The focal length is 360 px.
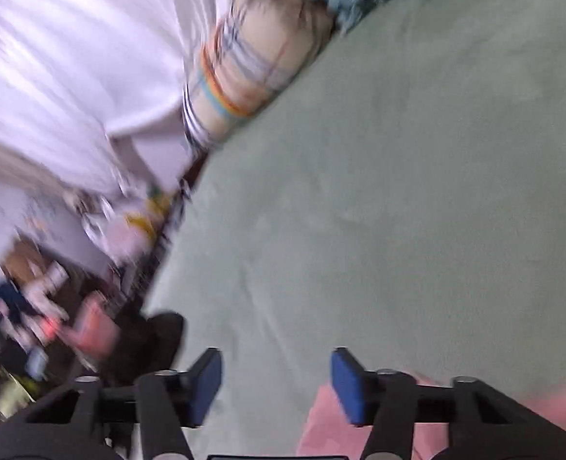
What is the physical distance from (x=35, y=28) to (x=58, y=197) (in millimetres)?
1456

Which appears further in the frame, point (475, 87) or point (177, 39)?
point (177, 39)

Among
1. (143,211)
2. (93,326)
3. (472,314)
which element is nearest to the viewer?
(472,314)

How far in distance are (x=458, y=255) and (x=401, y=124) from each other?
0.22 metres

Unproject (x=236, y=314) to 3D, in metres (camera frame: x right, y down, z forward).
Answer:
(-0.066, 0.118, 0.494)

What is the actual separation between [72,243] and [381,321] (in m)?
2.85

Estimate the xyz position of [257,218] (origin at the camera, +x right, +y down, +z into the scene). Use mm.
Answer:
(-44, -20, 628)

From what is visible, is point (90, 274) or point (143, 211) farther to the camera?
point (90, 274)

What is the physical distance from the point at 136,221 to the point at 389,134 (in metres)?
1.23

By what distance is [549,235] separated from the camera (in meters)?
0.19

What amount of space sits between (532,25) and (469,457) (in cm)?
45.3

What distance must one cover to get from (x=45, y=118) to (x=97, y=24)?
35.41 inches

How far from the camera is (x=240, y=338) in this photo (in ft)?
1.48

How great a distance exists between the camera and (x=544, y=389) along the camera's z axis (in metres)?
0.14

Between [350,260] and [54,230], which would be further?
[54,230]

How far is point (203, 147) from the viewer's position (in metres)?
1.39

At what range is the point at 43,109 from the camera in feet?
6.45

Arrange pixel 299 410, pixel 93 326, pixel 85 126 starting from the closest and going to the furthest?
pixel 299 410 < pixel 93 326 < pixel 85 126

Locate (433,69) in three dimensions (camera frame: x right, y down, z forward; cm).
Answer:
(20.0, -22.0, 42.0)

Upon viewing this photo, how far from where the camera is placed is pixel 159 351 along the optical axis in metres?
0.59

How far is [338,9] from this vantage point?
36.31 inches

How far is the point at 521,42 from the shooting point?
11.67 inches

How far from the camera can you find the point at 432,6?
54.3cm
